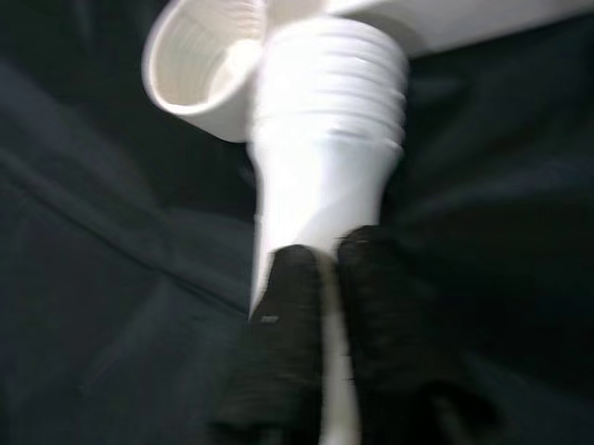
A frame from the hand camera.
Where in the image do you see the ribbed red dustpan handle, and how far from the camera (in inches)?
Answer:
Ribbed red dustpan handle not visible
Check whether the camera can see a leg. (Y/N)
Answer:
Y
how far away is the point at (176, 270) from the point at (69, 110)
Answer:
5.4 inches
